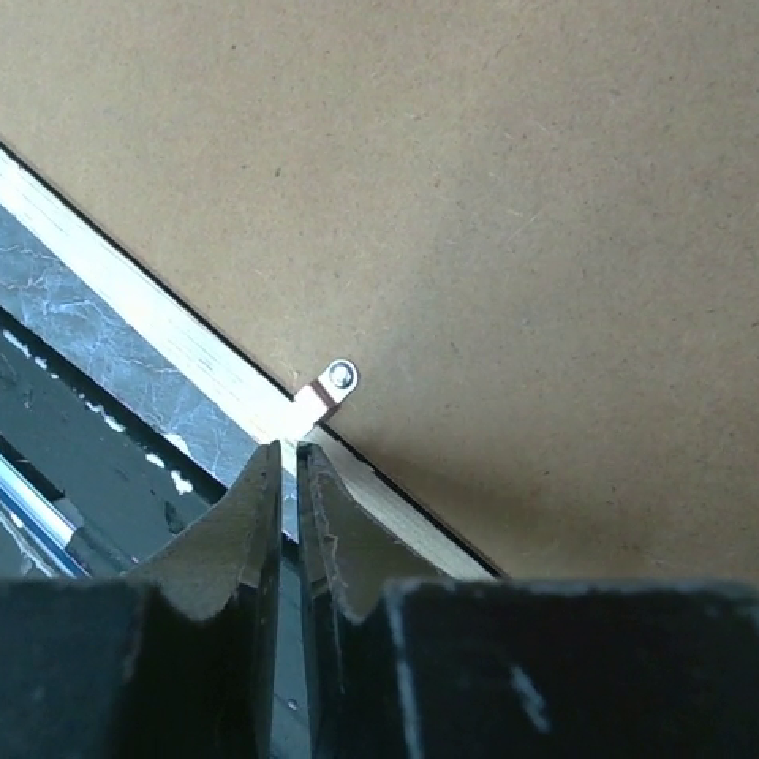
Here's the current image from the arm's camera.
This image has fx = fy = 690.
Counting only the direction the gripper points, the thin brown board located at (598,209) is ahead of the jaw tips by 20 mm.
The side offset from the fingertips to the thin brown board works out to 56 mm to the right.
